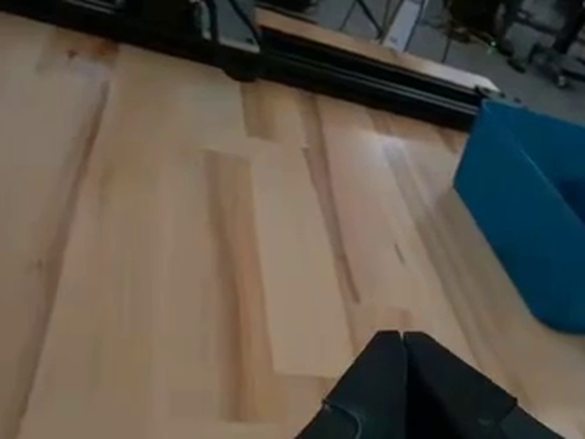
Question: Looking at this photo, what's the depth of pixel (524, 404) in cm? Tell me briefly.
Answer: It's 27.4 cm away.

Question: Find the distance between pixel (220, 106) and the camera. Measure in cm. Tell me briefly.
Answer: That's 42.5 cm.

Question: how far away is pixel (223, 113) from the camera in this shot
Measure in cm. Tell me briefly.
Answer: The depth is 42.0 cm.

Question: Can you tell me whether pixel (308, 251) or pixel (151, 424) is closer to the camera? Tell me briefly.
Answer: Pixel (151, 424) is the nearer one.

